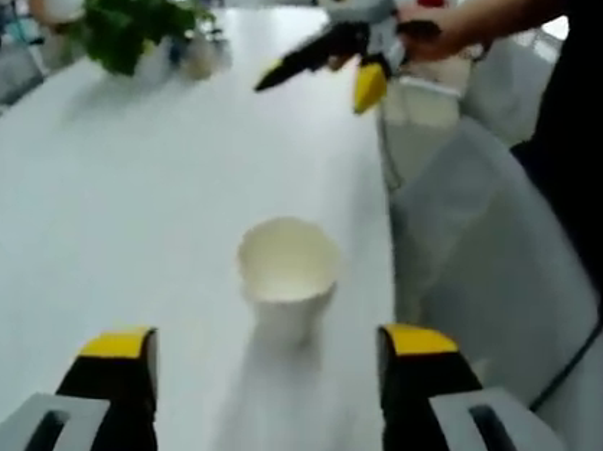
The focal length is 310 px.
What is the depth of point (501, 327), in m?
0.184
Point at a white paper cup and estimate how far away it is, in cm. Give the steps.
Location: (287, 257)
Edges: (240, 264), (330, 295)
Size in the image = sqrt((330 - 240)**2 + (295 - 264)**2) = 95 px
Physical size ~ 6.4 cm
Depth = focal length * physical size / size in the image = 310 * 6.4 / 95 = 20.9 cm
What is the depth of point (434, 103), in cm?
118.8
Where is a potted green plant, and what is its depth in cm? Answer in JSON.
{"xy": [123, 25], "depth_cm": 54.1}
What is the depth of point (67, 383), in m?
0.062
